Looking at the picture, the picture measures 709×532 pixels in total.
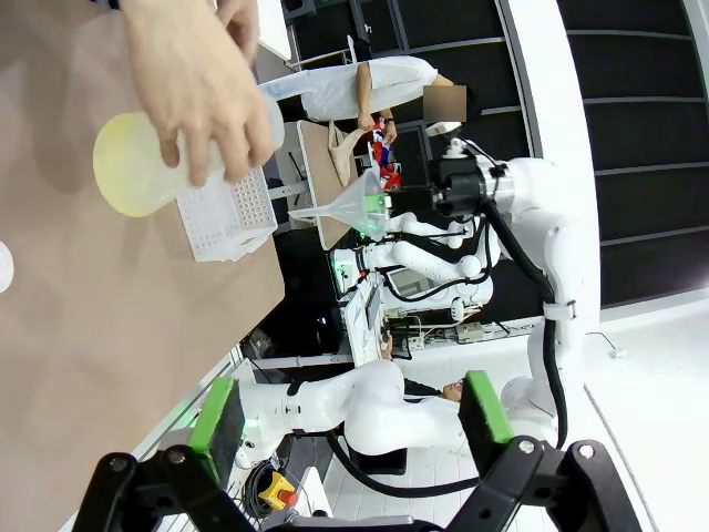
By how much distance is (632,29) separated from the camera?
136.19 inches

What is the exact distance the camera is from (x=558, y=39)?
12.327 feet

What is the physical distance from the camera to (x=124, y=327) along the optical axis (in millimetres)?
439

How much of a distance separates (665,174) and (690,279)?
1.573 metres

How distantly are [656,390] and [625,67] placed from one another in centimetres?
376.7

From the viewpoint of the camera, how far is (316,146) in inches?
73.52

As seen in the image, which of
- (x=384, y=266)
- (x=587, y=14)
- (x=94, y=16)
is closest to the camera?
(x=94, y=16)

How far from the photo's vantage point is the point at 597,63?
12.270 feet

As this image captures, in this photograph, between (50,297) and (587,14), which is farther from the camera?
(587,14)

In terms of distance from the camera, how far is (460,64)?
14.161ft

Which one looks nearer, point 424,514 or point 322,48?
point 424,514

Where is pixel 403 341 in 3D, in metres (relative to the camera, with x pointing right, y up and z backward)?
(0.589, -0.792, -4.592)

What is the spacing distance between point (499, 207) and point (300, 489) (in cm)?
91.8

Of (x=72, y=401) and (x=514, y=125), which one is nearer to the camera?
(x=72, y=401)

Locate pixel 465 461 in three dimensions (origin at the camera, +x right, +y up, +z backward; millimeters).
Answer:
(936, -1561, -2995)

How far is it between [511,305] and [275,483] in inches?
181.30

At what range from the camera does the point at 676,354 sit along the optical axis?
3.356 m

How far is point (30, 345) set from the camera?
0.297 meters

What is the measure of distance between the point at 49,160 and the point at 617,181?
17.521 ft

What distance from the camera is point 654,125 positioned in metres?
3.786

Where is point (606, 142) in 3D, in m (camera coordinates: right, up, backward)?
(3.085, 1.598, -4.020)

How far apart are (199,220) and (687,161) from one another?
5780 mm

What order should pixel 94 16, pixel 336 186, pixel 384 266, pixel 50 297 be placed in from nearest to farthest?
pixel 50 297 → pixel 94 16 → pixel 384 266 → pixel 336 186
